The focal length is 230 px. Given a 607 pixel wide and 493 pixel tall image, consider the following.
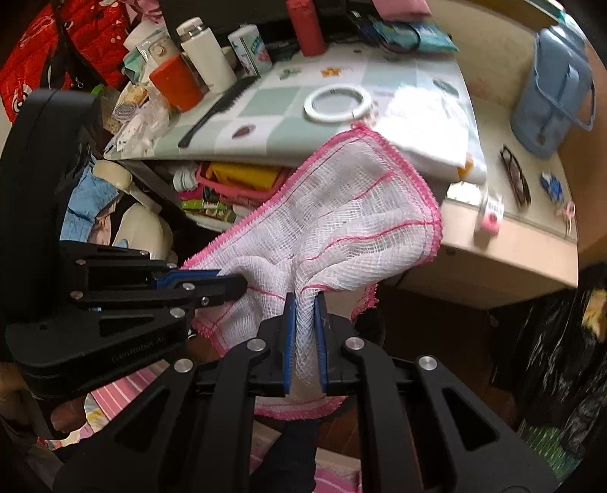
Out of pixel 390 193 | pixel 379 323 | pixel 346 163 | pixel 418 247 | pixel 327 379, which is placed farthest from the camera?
pixel 379 323

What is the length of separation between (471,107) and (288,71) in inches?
13.89

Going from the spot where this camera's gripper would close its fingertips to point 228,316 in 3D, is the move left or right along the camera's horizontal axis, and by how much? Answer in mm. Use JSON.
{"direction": "left", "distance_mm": 50}

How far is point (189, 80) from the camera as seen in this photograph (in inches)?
14.76

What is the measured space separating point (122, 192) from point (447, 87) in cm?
110.0

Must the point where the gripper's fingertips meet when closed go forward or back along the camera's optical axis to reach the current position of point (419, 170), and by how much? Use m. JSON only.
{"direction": "forward", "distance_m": 0.110}

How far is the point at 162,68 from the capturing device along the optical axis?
311 millimetres

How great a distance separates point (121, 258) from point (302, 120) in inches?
11.44

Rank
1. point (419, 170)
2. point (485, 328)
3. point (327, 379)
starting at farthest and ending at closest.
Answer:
point (485, 328) > point (419, 170) > point (327, 379)

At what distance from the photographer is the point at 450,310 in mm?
777

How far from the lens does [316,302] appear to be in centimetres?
10.3

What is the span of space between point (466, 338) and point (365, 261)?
3.111ft

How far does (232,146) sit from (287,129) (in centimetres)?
9.1

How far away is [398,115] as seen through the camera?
0.879 feet

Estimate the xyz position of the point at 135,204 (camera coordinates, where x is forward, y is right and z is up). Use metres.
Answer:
(0.727, -0.654, 0.152)

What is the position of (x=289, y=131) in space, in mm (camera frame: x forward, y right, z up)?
(300, -20, 157)

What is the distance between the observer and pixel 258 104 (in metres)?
0.358

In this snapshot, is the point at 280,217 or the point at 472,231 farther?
the point at 472,231

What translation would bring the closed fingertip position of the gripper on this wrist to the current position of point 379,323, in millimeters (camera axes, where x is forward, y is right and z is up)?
(445, 201, -178)

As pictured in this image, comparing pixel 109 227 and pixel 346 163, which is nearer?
pixel 346 163

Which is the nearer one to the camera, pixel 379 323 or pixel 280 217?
pixel 280 217

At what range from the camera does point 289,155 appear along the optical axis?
30.3 centimetres

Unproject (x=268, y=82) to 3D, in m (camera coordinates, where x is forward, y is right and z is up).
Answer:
(0.384, -0.070, 0.322)

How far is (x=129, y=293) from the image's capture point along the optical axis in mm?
78

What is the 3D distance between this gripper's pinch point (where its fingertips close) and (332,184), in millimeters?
80

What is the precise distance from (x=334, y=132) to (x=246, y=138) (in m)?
0.131

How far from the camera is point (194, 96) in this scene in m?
0.412
